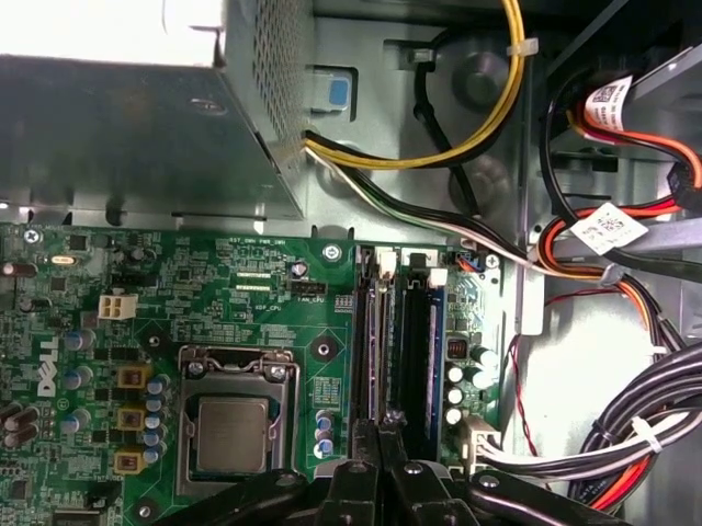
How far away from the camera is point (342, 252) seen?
0.196m

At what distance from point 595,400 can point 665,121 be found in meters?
0.132

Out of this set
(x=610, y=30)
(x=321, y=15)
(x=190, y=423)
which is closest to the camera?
(x=610, y=30)

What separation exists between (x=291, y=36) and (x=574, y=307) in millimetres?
179

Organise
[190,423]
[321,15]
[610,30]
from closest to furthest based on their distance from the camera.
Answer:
[610,30], [190,423], [321,15]

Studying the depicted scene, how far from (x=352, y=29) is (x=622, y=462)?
0.213 meters

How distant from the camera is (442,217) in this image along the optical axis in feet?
0.639

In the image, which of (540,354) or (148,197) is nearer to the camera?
(148,197)

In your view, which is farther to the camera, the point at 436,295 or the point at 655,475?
the point at 655,475

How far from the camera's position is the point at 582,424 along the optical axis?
213 mm

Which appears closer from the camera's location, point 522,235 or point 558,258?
point 558,258

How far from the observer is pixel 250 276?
0.638 ft

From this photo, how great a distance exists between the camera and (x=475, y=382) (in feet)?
0.620

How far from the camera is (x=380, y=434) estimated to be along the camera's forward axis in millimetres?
129

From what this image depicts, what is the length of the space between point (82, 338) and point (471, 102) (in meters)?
0.210

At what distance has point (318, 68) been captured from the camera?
20.9 centimetres

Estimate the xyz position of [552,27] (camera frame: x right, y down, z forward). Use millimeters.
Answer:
(95, -113, 202)

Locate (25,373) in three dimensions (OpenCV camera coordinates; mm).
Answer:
(-143, 46, 190)

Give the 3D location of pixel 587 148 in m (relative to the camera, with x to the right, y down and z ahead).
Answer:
(0.110, -0.056, 0.199)

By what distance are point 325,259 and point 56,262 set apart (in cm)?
11.9

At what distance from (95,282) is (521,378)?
0.203 m

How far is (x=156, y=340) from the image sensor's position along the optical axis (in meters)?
0.191

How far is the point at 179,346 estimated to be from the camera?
0.632 feet
